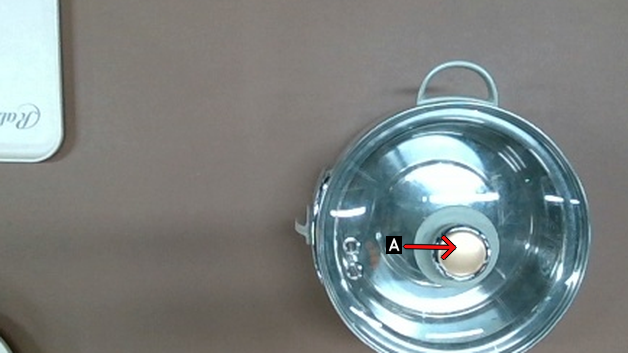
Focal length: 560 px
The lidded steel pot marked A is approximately 24.2 cm in width.
